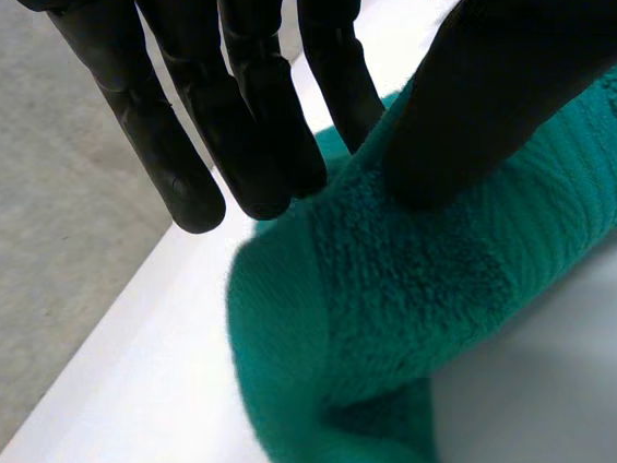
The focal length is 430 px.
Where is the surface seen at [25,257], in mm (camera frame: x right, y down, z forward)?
(-308, 28, 468)

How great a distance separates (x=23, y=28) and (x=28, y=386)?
1.292 feet

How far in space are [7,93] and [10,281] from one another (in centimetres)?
20.4

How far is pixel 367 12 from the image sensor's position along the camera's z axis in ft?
1.682

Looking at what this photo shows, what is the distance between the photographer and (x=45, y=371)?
0.474m

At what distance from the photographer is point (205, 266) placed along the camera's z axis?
34.9 centimetres

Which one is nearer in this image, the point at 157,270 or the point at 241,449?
the point at 241,449

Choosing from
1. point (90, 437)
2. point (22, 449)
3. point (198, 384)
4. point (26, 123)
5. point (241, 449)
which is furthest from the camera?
point (26, 123)

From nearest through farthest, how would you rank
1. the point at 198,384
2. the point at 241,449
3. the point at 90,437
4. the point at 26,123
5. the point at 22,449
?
1. the point at 241,449
2. the point at 198,384
3. the point at 90,437
4. the point at 22,449
5. the point at 26,123

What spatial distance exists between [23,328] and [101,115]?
25.7 cm

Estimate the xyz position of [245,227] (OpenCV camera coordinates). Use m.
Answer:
(-0.050, -0.003, 0.338)

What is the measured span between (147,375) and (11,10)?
1.448 ft

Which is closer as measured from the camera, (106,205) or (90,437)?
(90,437)

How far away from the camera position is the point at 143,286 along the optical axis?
46.0 centimetres

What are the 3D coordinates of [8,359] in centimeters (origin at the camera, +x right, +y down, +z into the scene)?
(-31.8, 13.6, 45.5)

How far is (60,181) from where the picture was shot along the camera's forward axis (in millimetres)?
490

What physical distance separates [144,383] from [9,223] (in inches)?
11.55

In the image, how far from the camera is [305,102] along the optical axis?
1.493 feet

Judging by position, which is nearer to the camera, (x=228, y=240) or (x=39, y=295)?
(x=228, y=240)

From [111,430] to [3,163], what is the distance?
0.336 meters

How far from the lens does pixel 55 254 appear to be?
48.4cm

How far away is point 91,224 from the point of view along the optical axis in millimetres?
506

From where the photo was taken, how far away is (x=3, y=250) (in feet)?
1.500
